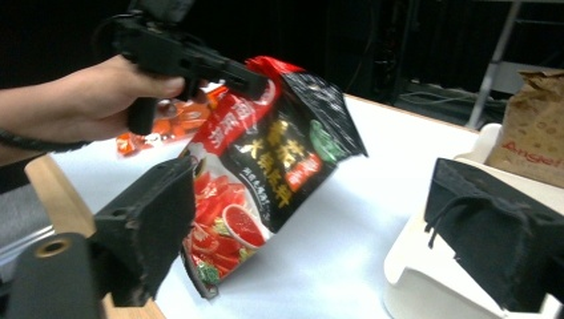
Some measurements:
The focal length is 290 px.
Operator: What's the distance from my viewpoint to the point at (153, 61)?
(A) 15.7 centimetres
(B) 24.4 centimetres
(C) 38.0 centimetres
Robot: B
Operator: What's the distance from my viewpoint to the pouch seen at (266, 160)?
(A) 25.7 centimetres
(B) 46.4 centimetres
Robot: A
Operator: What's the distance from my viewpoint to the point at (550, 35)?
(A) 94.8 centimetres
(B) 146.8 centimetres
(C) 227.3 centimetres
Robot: B
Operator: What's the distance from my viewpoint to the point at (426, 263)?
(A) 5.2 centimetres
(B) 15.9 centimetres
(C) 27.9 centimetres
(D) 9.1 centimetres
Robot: C
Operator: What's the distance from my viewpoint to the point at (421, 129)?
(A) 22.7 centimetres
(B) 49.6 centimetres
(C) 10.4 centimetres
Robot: B
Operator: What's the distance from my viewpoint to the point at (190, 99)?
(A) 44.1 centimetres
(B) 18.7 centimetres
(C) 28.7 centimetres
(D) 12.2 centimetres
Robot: C
